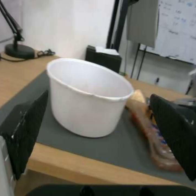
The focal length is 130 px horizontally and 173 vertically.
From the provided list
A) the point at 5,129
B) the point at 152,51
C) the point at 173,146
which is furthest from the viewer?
the point at 152,51

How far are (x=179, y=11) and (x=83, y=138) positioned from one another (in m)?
3.086

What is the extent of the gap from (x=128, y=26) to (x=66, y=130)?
188.4cm

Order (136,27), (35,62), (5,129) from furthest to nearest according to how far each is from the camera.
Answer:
(136,27) → (35,62) → (5,129)

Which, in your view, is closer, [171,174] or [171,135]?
[171,135]

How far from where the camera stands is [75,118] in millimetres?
294

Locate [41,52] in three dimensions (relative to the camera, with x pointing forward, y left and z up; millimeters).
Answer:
(745, 328, 196)

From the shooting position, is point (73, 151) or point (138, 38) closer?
point (73, 151)

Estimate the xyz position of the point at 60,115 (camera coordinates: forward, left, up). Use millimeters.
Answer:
(307, 90, -30)

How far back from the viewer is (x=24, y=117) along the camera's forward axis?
0.084 m

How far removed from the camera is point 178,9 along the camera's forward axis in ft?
8.583

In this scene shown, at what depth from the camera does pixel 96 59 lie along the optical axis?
2.345ft

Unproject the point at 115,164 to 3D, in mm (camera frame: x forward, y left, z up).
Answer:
(279, -36, -104)

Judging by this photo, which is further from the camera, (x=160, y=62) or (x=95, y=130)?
(x=160, y=62)

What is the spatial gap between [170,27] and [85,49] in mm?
2495

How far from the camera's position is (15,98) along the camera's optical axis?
359 mm

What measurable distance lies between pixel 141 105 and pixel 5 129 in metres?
0.412

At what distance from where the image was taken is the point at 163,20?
2658mm

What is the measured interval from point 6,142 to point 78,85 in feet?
1.279

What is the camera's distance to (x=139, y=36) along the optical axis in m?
1.874

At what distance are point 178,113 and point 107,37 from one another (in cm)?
82.2

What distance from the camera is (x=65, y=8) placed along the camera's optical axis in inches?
32.07

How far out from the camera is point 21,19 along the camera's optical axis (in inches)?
32.52
